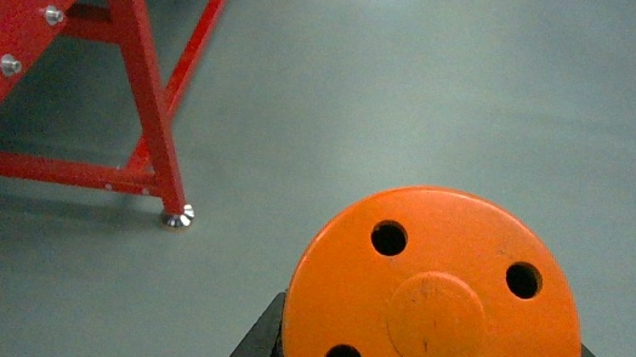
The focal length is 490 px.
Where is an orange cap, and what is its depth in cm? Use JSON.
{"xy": [433, 343], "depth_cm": 7.0}
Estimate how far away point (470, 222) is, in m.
0.076
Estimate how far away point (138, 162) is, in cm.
117.1
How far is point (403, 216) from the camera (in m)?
0.076
